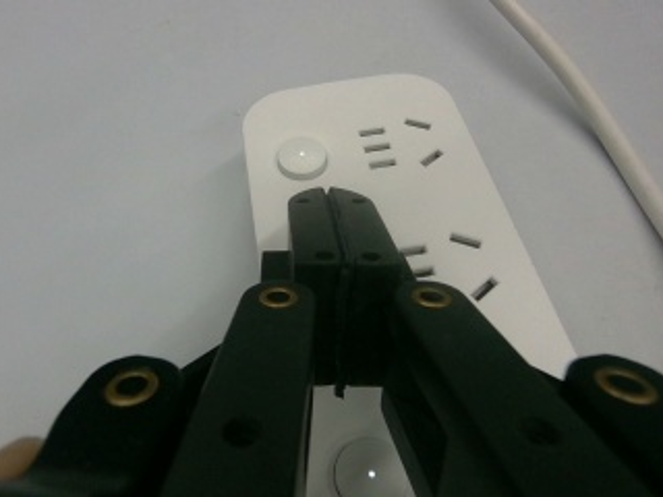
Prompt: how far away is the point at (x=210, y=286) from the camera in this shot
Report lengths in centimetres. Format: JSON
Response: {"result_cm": 14.7}

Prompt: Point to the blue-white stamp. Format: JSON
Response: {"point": null}

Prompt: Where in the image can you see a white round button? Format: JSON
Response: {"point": [303, 160]}

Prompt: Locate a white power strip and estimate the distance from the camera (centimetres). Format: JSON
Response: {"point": [394, 197], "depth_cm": 12.8}

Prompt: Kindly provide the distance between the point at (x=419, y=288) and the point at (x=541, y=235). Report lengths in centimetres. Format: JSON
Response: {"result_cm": 9.6}

